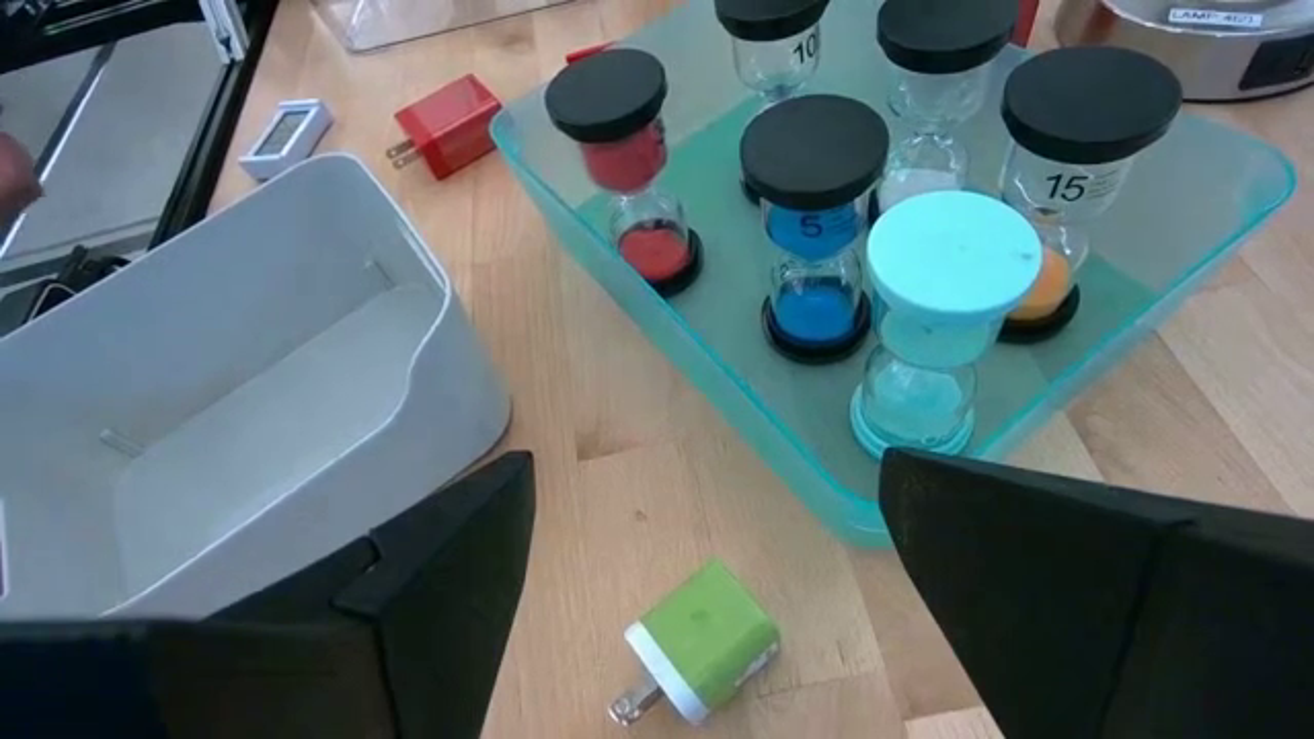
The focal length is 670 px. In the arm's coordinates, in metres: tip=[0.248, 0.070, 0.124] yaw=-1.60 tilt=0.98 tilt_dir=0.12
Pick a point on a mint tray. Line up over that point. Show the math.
Mint tray: pixel (1212, 181)
Spot straight below the gripper: (772, 636)
Offset right in the image ~ 0.166 m
Offset up in the image ~ 0.137 m
Image right, in the arm's axes = (cos(yaw), sin(yaw)) = (cos(-1.60), sin(-1.60)) = (-0.029, -1.000)
Image up, in the arm's axes = (-sin(yaw), cos(yaw)) = (1.000, -0.029)
Move = offset right * image right + offset up * image up = 0.166 * (-0.029, -1.000) + 0.137 * (1.000, -0.029) = (0.132, -0.170) m
New position = tip + move = (0.248, 0.070) + (0.132, -0.170) = (0.380, -0.100) m
Distance to move = sqrt(0.132**2 + (-0.170)**2) = 0.215 m
Lined up already (within 0.02 m)? 0.215 >= 0.02, so no
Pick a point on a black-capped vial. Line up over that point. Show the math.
Black-capped vial: pixel (814, 144)
Spot straight below the gripper: (772, 636)
Offset right in the image ~ 0.031 m
Offset up in the image ~ 0.131 m
Image right, in the arm's axes = (cos(yaw), sin(yaw)) = (cos(-1.60), sin(-1.60)) = (-0.029, -1.000)
Image up, in the arm's axes = (-sin(yaw), cos(yaw)) = (1.000, -0.029)
Move = offset right * image right + offset up * image up = 0.031 * (-0.029, -1.000) + 0.131 * (1.000, -0.029) = (0.130, -0.035) m
New position = tip + move = (0.248, 0.070) + (0.130, -0.035) = (0.378, 0.035) m
Distance to move = sqrt(0.130**2 + (-0.035)**2) = 0.135 m
Lined up already (within 0.02 m)? 0.135 >= 0.02, so no
